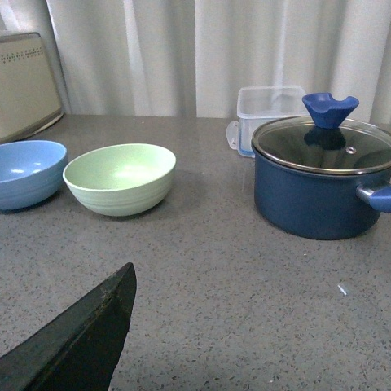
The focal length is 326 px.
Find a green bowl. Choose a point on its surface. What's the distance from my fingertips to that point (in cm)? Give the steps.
Where the fingertips would meet: at (262, 272), depth ≈ 10.0 cm
Green bowl: at (120, 178), depth ≈ 46.1 cm
Ahead = object depth - fingertip depth = 46.1 - 10.0 = 36.1 cm
Right of the fingertips ≈ -17.4 cm
Down from the fingertips ≈ -5.2 cm
Distance = sqrt(ahead^2 + right^2 + down^2) = sqrt(36.1^2 + (-17.4)^2 + (-5.2)^2) = 40.4 cm
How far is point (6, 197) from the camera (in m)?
0.383
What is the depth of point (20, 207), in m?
0.405
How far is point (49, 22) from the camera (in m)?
0.678
